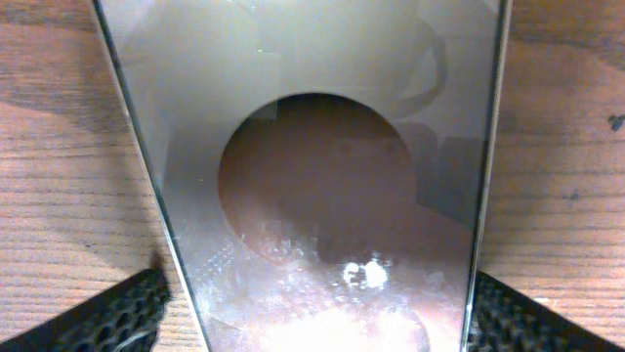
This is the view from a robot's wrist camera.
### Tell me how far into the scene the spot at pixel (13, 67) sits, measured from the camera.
7.0 cm from the camera.

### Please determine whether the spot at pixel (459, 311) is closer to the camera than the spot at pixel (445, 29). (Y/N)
N

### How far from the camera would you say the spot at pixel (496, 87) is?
About 7.0 cm from the camera.

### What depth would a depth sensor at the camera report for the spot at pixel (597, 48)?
Roughly 6.8 cm.

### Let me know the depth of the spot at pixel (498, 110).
About 7.3 cm from the camera.

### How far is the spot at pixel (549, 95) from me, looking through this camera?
Estimated at 7.2 cm.

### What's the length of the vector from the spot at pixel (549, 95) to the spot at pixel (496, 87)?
Somewhere around 1.3 cm.

